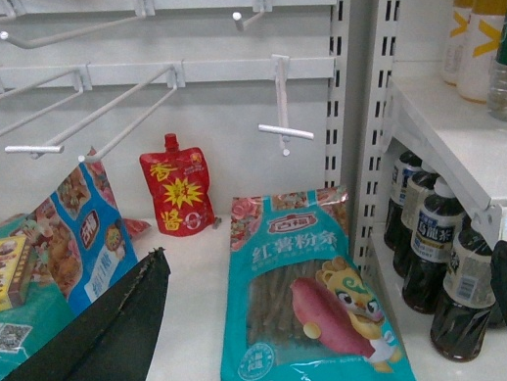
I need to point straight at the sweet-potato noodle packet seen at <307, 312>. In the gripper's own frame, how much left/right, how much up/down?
right by 1.1 cm / down by 28.7 cm

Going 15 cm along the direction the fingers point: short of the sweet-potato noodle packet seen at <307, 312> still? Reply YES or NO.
YES

